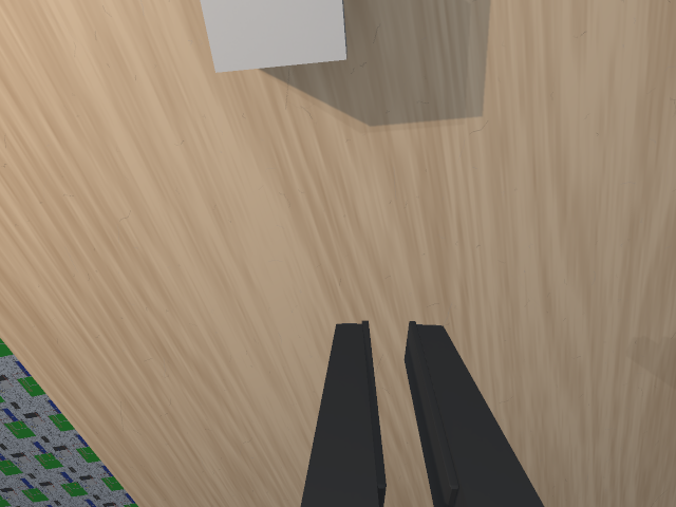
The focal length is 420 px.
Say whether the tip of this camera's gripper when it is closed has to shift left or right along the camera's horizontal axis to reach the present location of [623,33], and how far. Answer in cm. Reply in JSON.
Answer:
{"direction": "right", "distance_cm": 10.8}

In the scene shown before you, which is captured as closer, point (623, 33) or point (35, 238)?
point (623, 33)

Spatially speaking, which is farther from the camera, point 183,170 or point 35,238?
point 35,238

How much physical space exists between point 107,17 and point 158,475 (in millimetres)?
315

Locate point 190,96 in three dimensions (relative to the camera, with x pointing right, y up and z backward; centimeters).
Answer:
(-6.7, 7.1, -19.2)

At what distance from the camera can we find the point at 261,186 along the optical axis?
0.212 meters

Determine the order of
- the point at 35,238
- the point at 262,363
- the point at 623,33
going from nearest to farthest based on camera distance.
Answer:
the point at 623,33 < the point at 35,238 < the point at 262,363

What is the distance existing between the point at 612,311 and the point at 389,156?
0.161 metres

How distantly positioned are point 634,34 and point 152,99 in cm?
21.0

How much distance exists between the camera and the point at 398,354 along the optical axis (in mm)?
263

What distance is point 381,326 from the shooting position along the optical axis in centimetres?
25.2

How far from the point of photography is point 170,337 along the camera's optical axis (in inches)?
10.25

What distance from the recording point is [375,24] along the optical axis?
17.6cm

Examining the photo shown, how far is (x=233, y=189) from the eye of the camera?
21.3 centimetres

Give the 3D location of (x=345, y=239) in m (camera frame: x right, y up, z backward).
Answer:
(0.004, 0.008, -0.225)

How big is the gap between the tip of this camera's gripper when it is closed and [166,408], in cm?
24.9

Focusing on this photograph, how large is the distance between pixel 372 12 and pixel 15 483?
7.734 ft

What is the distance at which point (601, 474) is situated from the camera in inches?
12.39

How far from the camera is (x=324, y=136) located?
0.652 feet

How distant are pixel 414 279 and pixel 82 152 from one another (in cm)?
18.2

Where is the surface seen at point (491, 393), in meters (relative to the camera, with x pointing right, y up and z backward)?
(0.101, -0.092, -0.277)

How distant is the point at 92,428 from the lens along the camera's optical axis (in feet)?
0.994

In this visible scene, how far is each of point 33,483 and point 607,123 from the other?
2.343 meters

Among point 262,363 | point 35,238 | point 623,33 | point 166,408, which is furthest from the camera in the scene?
point 166,408

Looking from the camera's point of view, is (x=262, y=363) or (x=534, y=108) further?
(x=262, y=363)

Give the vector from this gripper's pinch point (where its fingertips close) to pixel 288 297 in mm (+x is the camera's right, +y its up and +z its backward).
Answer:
(-40, -5, -147)

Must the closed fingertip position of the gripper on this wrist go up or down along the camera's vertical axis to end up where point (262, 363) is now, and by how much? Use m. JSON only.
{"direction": "down", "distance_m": 0.051}
